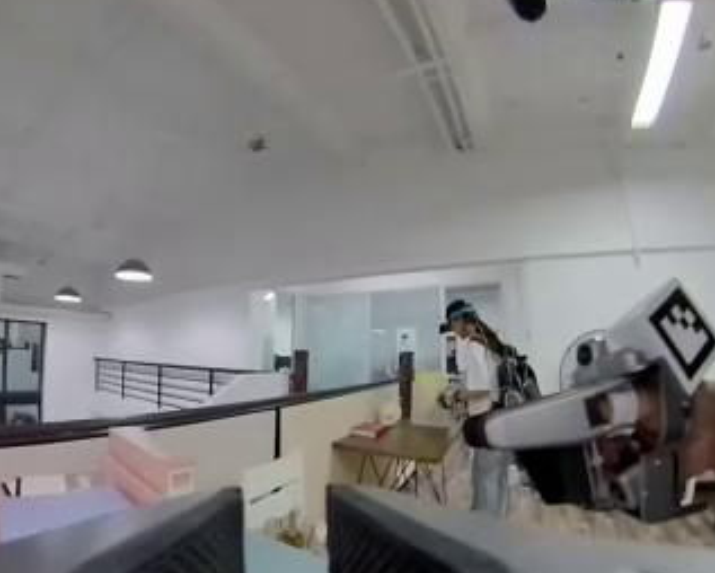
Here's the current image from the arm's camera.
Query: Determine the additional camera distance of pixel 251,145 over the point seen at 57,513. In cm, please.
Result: 235
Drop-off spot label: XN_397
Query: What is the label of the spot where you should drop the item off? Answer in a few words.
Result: XN_397
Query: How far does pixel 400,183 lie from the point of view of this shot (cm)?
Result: 406
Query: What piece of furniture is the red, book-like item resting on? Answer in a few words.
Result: A brown table
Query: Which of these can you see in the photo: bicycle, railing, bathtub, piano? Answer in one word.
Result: Railing
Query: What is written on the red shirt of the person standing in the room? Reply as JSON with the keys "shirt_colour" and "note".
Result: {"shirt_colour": "white", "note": "The person's shirt is white, not red, and no writing can be made out on it."}
